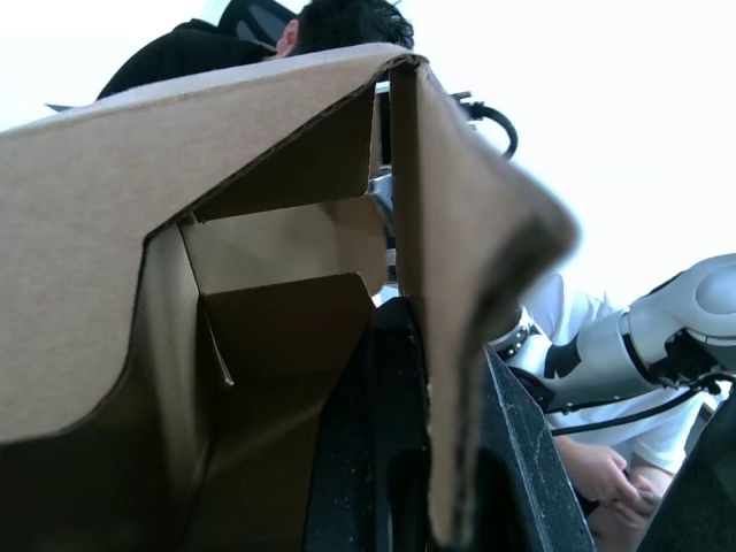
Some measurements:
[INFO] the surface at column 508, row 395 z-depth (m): 0.070
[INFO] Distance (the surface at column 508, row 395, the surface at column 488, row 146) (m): 0.038
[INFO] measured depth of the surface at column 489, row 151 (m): 0.064
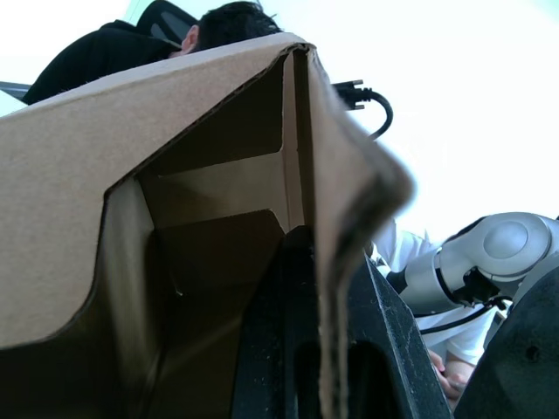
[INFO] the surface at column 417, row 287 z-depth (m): 0.343
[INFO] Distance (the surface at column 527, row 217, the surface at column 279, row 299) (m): 0.313
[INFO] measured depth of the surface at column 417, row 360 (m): 0.061
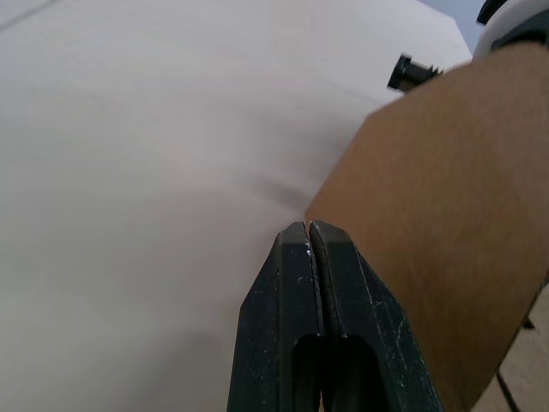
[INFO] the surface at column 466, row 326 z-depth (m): 0.071
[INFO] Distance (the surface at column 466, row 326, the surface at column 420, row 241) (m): 0.024
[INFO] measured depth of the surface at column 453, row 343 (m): 0.072
